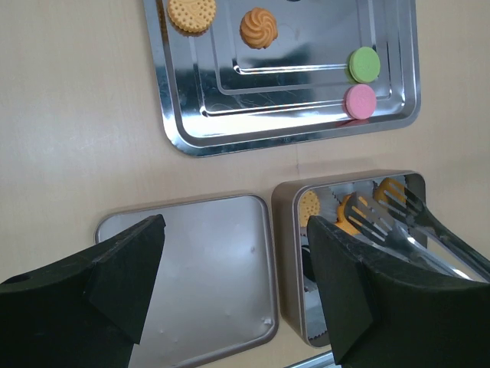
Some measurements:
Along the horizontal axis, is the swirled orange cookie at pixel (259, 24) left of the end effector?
No.
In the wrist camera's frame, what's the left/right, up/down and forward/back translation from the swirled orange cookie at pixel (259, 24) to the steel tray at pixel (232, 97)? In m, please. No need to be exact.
left 0.03, down 0.08 and forward 0.01
